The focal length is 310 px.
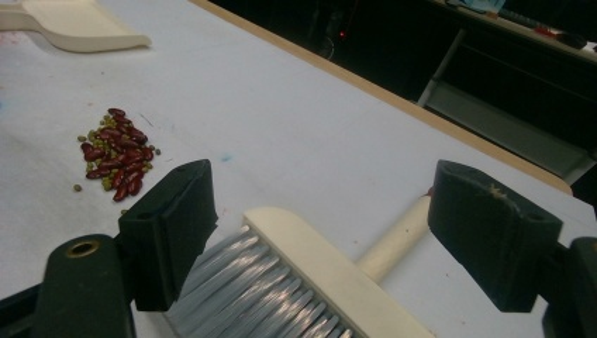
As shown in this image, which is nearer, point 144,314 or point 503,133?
point 144,314

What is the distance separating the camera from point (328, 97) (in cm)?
41.6

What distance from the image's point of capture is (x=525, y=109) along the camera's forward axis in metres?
1.459

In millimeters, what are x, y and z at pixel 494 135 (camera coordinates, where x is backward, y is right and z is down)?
(-1587, 1028, -171)

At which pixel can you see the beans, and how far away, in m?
[117, 158], 0.234 m

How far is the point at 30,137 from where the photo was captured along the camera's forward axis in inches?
9.22

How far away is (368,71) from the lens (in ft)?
6.288

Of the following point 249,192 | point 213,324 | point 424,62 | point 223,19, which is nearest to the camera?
point 213,324

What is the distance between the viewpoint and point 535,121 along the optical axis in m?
1.456

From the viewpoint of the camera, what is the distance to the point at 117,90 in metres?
0.308

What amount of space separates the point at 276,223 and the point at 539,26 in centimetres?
147.3

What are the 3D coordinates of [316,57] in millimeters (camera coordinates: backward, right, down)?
(-577, 34, -211)

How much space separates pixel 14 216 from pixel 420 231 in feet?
0.941

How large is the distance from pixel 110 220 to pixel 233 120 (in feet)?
0.517

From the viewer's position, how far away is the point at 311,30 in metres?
1.756

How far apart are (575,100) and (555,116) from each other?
91 millimetres

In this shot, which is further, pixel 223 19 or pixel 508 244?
pixel 223 19

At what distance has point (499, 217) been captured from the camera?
0.233ft
